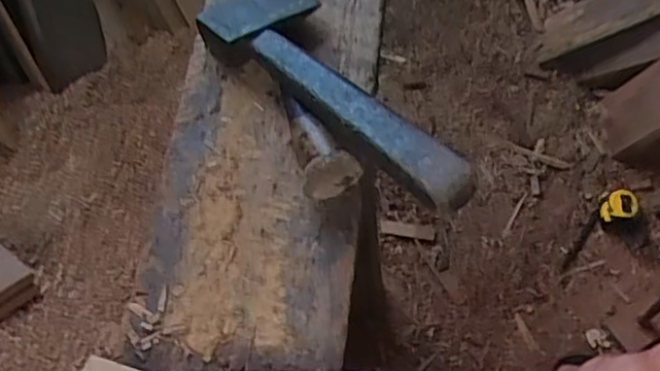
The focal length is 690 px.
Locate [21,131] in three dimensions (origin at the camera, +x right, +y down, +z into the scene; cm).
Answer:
(-40.2, -7.0, 92.3)

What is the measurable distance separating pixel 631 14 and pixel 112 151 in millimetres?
863

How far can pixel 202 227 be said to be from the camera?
23.52 inches

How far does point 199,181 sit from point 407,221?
0.610 m

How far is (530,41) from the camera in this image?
1.247m

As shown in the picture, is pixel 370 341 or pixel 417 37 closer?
pixel 370 341

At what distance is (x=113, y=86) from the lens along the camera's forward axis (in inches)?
40.90

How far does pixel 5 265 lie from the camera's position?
80.6cm

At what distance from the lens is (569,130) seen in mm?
1217

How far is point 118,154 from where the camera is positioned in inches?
38.71

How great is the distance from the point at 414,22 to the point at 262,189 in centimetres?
73.5

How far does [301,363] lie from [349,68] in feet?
0.933

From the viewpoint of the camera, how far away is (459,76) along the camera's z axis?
3.977 feet

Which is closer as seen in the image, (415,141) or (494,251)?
(415,141)

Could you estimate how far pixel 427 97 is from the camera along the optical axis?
1.220 metres

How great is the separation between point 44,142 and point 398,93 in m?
0.571

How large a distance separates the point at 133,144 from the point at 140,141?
0.012 m

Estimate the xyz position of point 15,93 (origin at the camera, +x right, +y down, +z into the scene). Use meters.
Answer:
(-0.429, -0.125, 0.965)

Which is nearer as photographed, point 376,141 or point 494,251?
point 376,141

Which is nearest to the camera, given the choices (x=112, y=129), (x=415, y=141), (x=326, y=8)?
(x=415, y=141)

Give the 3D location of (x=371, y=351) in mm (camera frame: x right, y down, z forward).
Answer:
(67, 265, 1092)

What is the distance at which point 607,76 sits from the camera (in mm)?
1201

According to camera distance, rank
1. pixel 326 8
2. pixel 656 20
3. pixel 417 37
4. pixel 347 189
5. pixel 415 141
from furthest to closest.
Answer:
pixel 417 37 → pixel 656 20 → pixel 326 8 → pixel 347 189 → pixel 415 141
